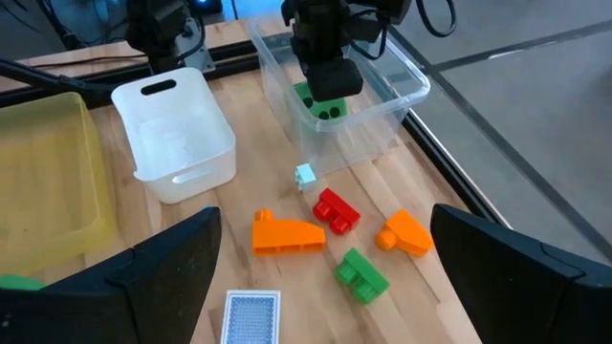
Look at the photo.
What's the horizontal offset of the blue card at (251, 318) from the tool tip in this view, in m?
That's 0.072 m left.
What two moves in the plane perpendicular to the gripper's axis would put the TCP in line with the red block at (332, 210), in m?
Go 0.029 m right and 0.153 m down.
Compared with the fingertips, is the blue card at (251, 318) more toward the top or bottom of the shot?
The blue card at (251, 318) is nearer the bottom of the shot than the fingertips.
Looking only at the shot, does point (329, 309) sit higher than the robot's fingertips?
No.
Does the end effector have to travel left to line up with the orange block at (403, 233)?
No
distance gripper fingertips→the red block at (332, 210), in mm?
My estimate: 335 mm.
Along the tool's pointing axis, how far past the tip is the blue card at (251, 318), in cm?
The blue card at (251, 318) is 18.3 cm ahead.
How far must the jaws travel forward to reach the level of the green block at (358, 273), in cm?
22.5 cm along the approach axis.
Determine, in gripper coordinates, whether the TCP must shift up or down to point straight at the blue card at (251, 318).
You'd move down.
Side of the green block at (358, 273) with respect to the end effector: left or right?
That's right.
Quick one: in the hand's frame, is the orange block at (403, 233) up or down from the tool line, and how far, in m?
It's 0.172 m down in the gripper's frame.
